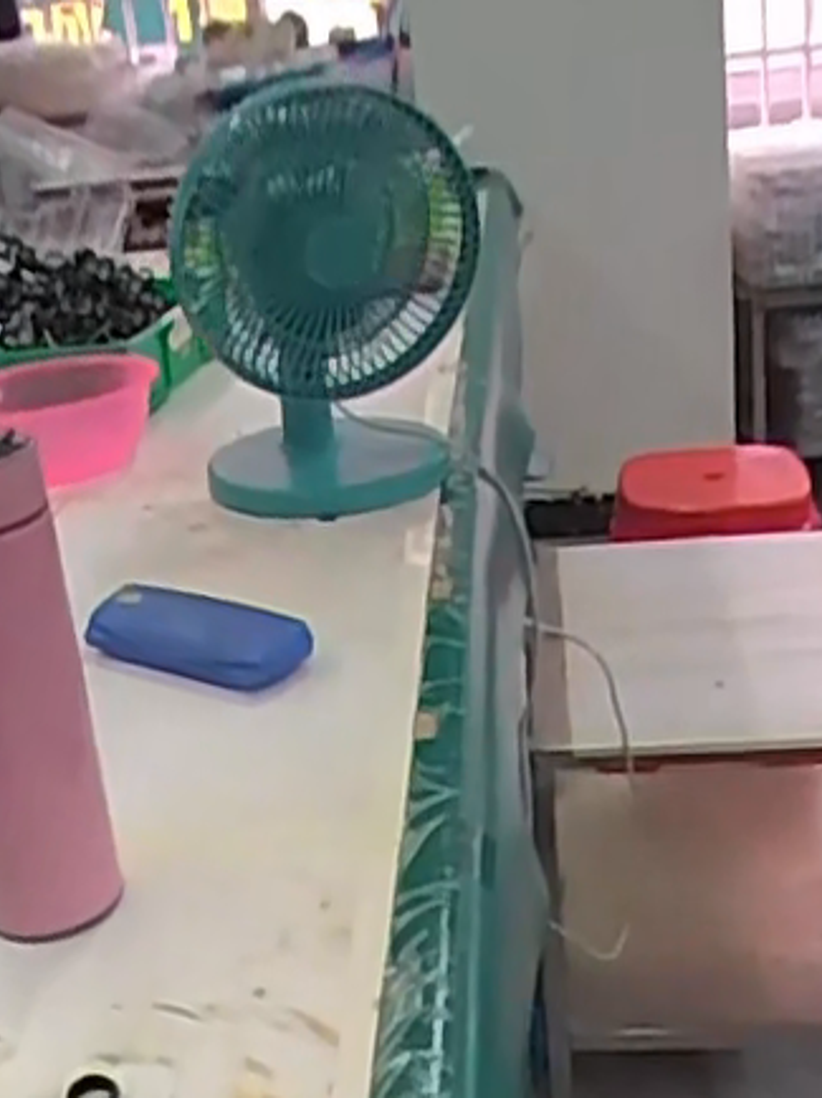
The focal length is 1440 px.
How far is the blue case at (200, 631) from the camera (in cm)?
87.7
